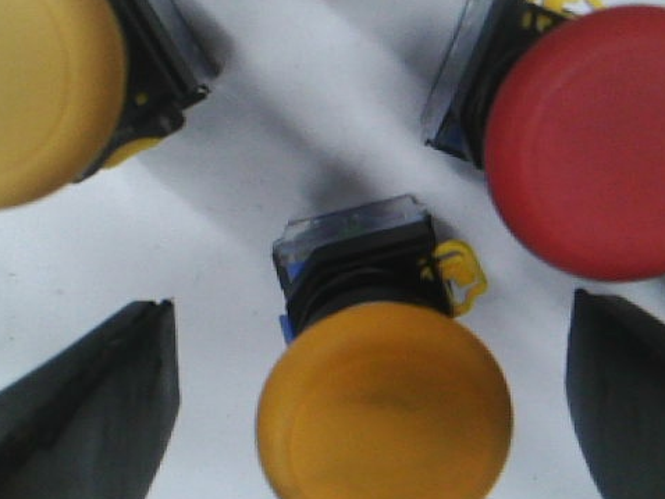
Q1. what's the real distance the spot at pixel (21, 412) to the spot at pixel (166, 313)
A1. About 3.9 cm apart.

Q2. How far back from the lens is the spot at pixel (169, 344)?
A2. Looks like 11.7 cm.

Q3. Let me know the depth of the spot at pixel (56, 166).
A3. Close to 8.9 cm.

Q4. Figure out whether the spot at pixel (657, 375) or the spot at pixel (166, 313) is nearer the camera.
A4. The spot at pixel (657, 375) is in front.

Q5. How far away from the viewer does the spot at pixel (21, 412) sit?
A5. It's about 7.8 cm away.

